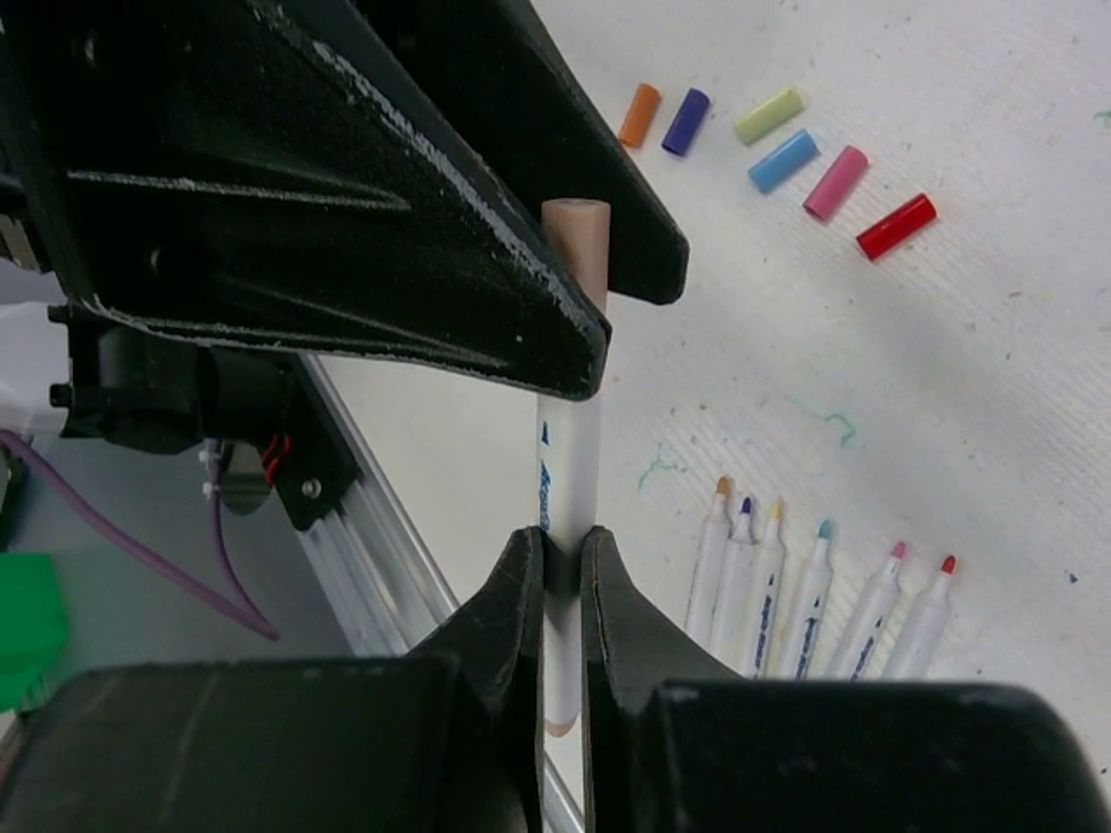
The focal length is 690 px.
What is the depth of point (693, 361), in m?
0.334
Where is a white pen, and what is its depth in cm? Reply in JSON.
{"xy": [877, 599], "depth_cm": 27.4}
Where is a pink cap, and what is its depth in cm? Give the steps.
Location: (851, 165)
Endpoints: (813, 215), (860, 151)
Size in pixels = √((860 − 813)² + (215 − 151)²) = 79 px
Physical size ≈ 3.3 cm
Distance = focal length × physical size / size in pixels = 690 × 3.3 / 79 = 28.8 cm
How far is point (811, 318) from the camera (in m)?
0.304
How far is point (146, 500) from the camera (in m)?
0.622
